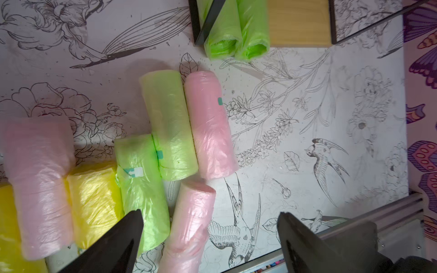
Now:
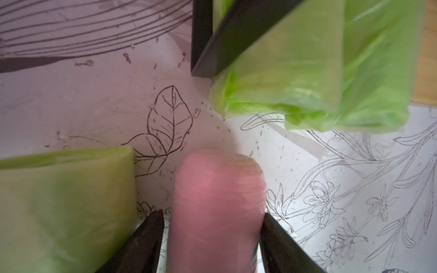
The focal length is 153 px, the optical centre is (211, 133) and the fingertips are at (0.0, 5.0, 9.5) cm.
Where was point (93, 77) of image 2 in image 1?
[156, 53]
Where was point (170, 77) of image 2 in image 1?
[185, 49]
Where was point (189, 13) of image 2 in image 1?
[189, 22]
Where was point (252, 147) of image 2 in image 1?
[226, 76]
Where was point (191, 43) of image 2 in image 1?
[192, 33]
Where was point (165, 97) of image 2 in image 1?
[185, 58]
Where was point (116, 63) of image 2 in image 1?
[164, 47]
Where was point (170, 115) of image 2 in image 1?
[188, 65]
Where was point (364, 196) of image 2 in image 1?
[290, 97]
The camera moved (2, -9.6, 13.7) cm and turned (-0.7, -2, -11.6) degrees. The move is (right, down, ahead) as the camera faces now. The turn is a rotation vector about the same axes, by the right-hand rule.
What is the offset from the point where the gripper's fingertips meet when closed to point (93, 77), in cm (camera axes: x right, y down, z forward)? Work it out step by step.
In image 1: (156, 53)
Lens distortion: small
Corrected for the turn = (156, 53) rotated by (0.7, 2, 11.6) degrees = (179, 43)
Parallax in x = 179 − 93 = 86 px
Pixels from centre = 179 − 211 = -32 px
Depth = (focal length × move right − pixels from centre × move ahead) ÷ parallax = (153 × 2 − (-32) × 13.7) ÷ 86 = (306 − (-438.4)) ÷ 86 = 744.4 ÷ 86 = 8.7 cm
Right of the camera ≈ -6.7 cm
Down from the camera ≈ -3.0 cm
From the fingertips = (right, down, depth) − fingertips = (-6.7, -3.0, 8.7) − (0.0, 5.0, 9.5) = (-6.7, -8.0, -0.8) cm
Is that point where the fingertips would close? no
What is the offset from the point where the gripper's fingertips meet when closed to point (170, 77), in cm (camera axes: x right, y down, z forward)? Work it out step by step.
In image 1: (185, 49)
Lens distortion: small
Corrected for the turn = (185, 49) rotated by (0.7, 2, 11.6) degrees = (208, 44)
Parallax in x = 208 − 170 = 38 px
Pixels from centre = 208 − 211 = -3 px
Depth = (focal length × move right − pixels from centre × move ahead) ÷ parallax = (153 × 2 − (-3) × 13.7) ÷ 38 = (306 − (-41.1)) ÷ 38 = 347.1 ÷ 38 = 9.1 cm
Right of the camera ≈ -2.5 cm
Down from the camera ≈ -3.1 cm
From the fingertips = (right, down, depth) − fingertips = (-2.5, -3.1, 9.1) − (0.0, 5.0, 9.5) = (-2.5, -8.1, -0.4) cm
Is that point where the fingertips would close? no
